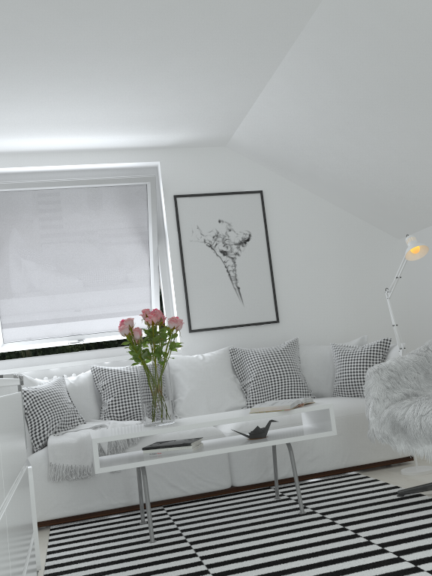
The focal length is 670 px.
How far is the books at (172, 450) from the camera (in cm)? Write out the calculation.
Endpoints: (143, 455), (203, 446)
Real span: about 30.3 cm
Span in pixels = sqrt((203 - 143)^2 + (455 - 446)^2) = 61 px
Depth = focal length * real span / span in pixels = 670 * 30.3 / 61 = 332.8 cm
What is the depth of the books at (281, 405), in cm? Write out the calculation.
Endpoints: (250, 408), (314, 401)
Real span: about 33.5 cm
Span in pixels = sqrt((314 - 250)^2 + (408 - 401)^2) = 64 px
Depth = focal length * real span / span in pixels = 670 * 33.5 / 64 = 350.7 cm
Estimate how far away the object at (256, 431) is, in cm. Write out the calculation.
Endpoints: (236, 432), (277, 421)
Real span: about 22.4 cm
Span in pixels = sqrt((277 - 236)^2 + (432 - 421)^2) = 42 px
Depth = focal length * real span / span in pixels = 670 * 22.4 / 42 = 357.3 cm
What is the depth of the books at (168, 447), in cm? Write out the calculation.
Endpoints: (142, 449), (202, 444)
Real span: about 30.5 cm
Span in pixels = sqrt((202 - 142)^2 + (449 - 444)^2) = 60 px
Depth = focal length * real span / span in pixels = 670 * 30.5 / 60 = 340.6 cm
